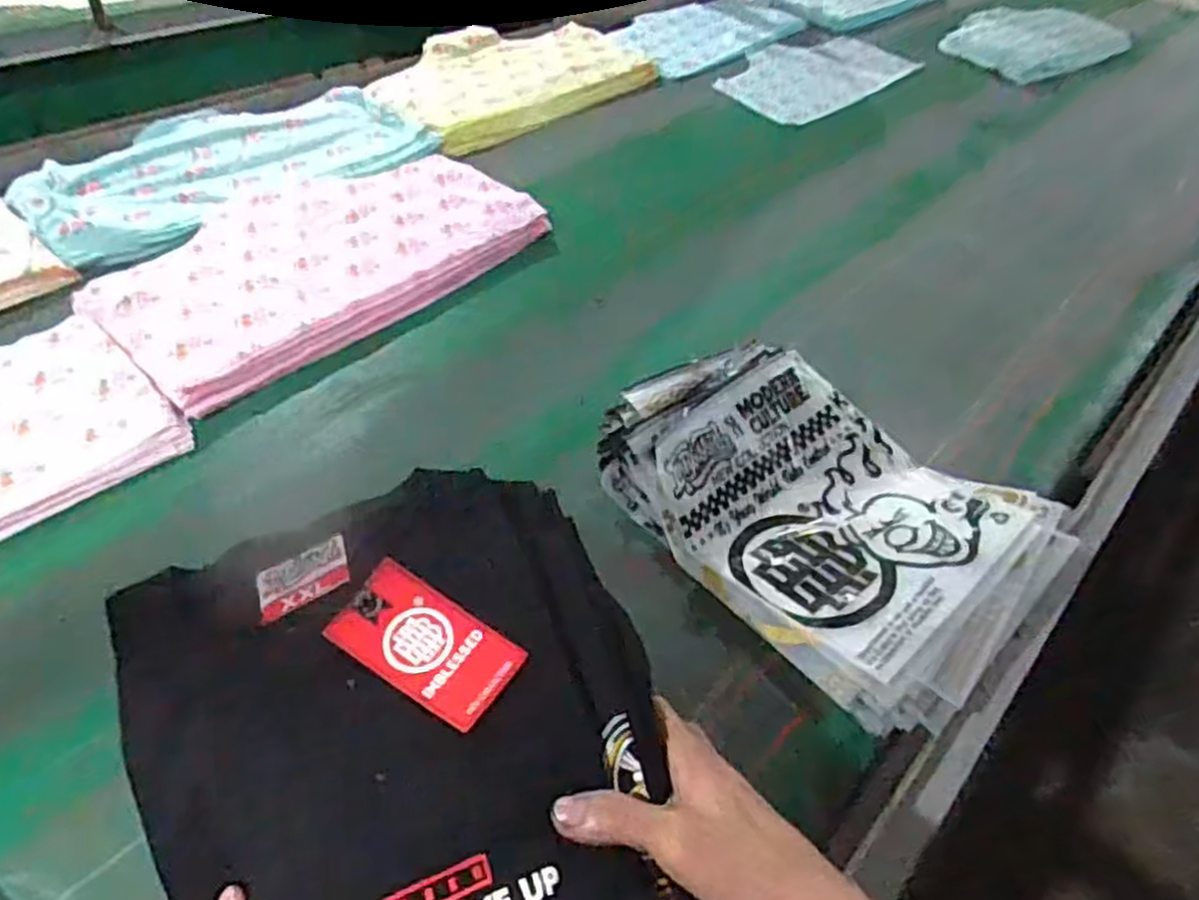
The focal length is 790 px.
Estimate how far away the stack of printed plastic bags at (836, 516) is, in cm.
74.4
